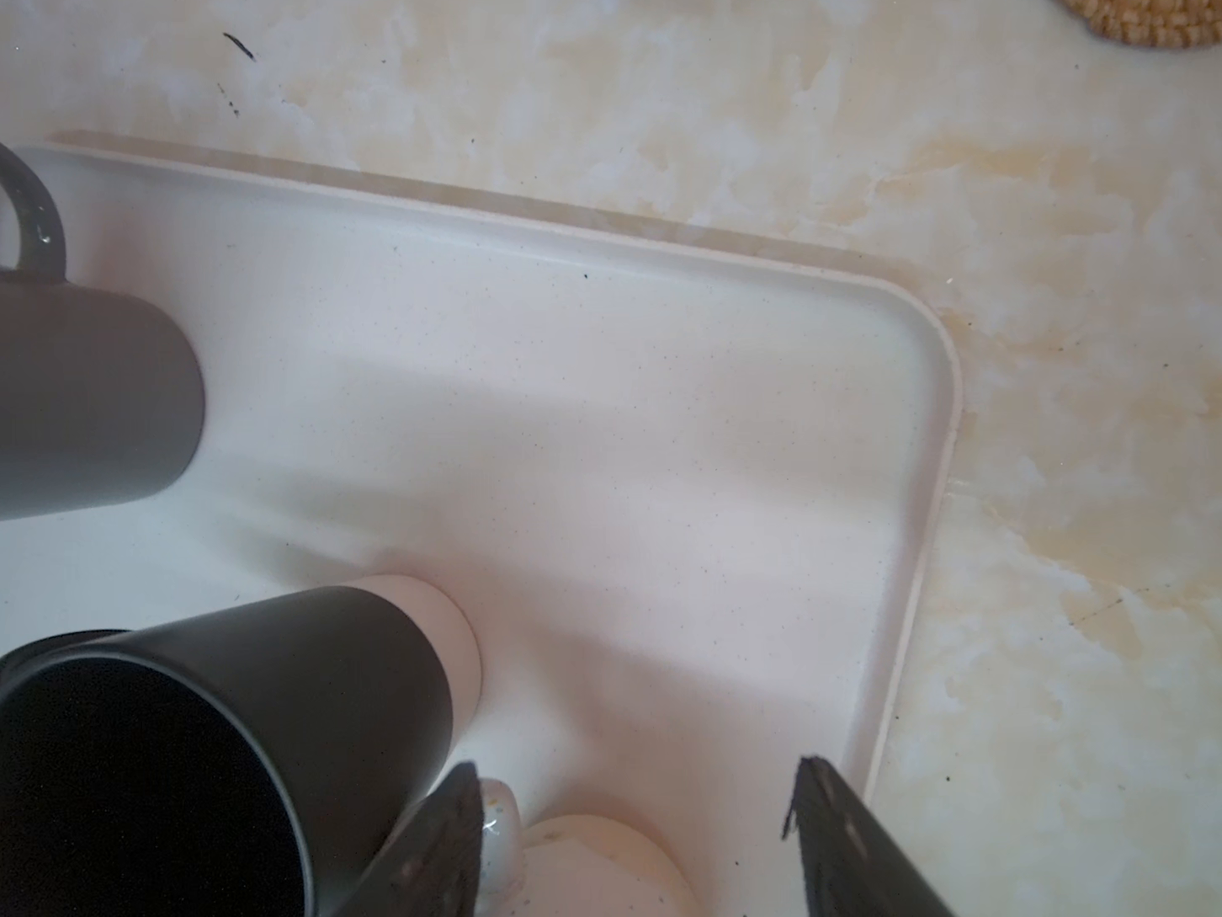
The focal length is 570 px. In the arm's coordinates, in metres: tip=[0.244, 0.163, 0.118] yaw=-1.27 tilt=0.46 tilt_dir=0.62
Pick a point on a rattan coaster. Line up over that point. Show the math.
Rattan coaster: pixel (1148, 27)
Going straight down, the gripper lands at: (681, 621)
Offset right in the picture ≈ 0.137 m
Offset up in the picture ≈ 0.173 m
Picture right, in the arm's axes = (cos(yaw), sin(yaw)) = (cos(-1.27), sin(-1.27)) = (0.296, -0.955)
Picture up, in the arm's axes = (-sin(yaw), cos(yaw)) = (0.955, 0.296)
Move = offset right * picture right + offset up * picture up = 0.137 * (0.296, -0.955) + 0.173 * (0.955, 0.296) = (0.206, -0.080) m
New position = tip + move = (0.244, 0.163) + (0.206, -0.080) = (0.450, 0.083) m
Distance to move = sqrt(0.206^2 + (-0.080)^2) = 0.221 m
Lined up before the move (within 0.02 m)? 0.221 >= 0.02, so no
